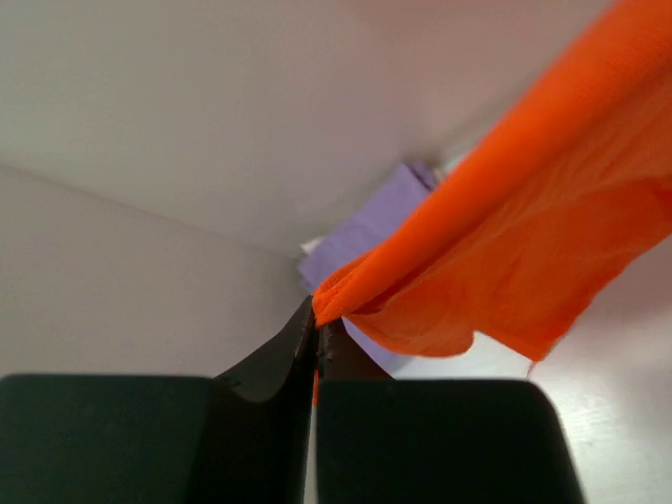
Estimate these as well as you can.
In this picture, how far from the camera is pixel column 49, row 124?
Estimated at 40.5 cm.
Depth estimate for pixel column 18, row 276, please.
Maybe 40.0 cm.
Which is at a greater distance from the camera, pixel column 293, row 204 or pixel column 86, row 328?
I think pixel column 293, row 204.
